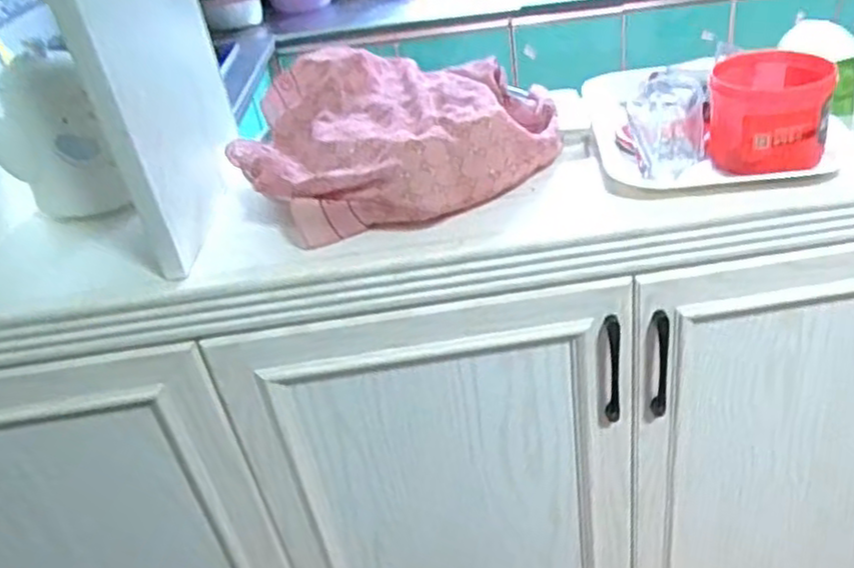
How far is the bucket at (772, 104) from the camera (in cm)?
71.9
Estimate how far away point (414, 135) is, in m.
0.699
